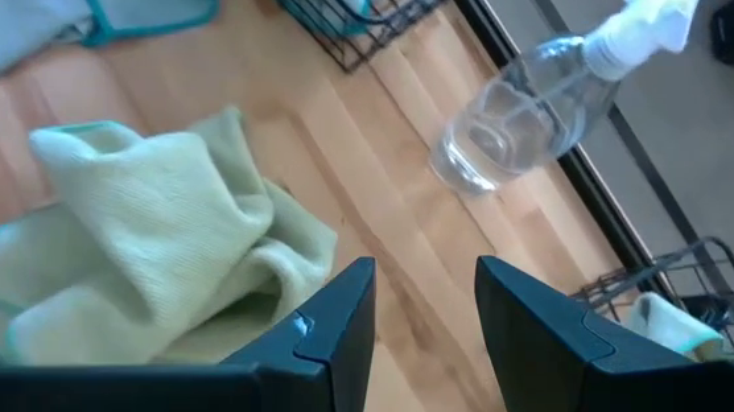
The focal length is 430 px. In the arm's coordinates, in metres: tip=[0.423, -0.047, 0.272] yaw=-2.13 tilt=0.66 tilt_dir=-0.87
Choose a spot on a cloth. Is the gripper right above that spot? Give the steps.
Cloth: at (174, 239)
Going straight down, the gripper lands at: (335, 309)
Offset right in the picture: about -0.103 m
Offset up in the picture: about 0.034 m
Picture right, in the arm's axes = (cos(yaw), sin(yaw)) = (cos(-2.13), sin(-2.13)) = (-0.531, -0.848)
Picture up, in the arm's axes = (-sin(yaw), cos(yaw)) = (0.848, -0.531)
Move = offset right * picture right + offset up * picture up = -0.103 * (-0.531, -0.848) + 0.034 * (0.848, -0.531) = (0.084, 0.069) m
Goal = tip + move = (0.423, -0.047) + (0.084, 0.069) = (0.507, 0.022) m
Length of the move = sqrt(0.084^2 + 0.069^2) = 0.109 m
Lined up (within 0.02 m)? 0.109 >= 0.02, so no
